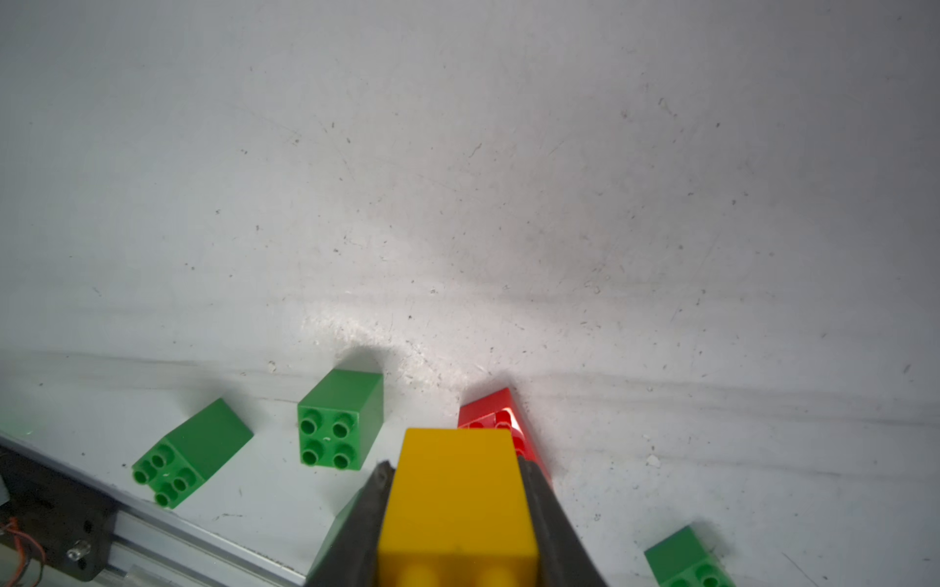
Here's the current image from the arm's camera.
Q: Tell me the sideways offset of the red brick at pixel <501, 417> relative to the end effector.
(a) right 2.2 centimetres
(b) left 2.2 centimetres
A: a
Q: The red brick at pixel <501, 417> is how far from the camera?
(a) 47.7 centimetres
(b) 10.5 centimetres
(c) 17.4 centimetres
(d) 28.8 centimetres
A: c
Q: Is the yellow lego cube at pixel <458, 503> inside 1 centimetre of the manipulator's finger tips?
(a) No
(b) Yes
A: a
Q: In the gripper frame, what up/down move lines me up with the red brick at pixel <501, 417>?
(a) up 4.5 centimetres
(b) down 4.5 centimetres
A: b
